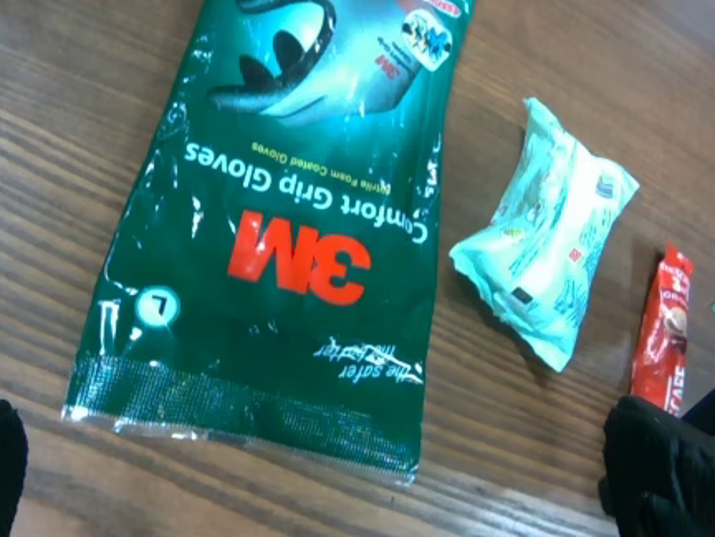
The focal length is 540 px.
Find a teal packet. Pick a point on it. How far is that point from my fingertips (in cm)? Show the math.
Where the fingertips would meet: pixel (321, 430), depth ~ 9.5 cm
Teal packet: pixel (254, 345), depth ~ 21.2 cm
Ahead = object depth - fingertip depth = 21.2 - 9.5 = 11.7 cm
Right of the fingertips ~ -2.8 cm
Down from the fingertips ~ 0.8 cm
Distance = sqrt(ahead**2 + right**2 + down**2) = sqrt(11.7**2 + (-2.8)**2 + 0.8**2) = 12.1 cm
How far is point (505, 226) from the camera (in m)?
0.252
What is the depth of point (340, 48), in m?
0.251
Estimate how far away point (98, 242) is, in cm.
21.0
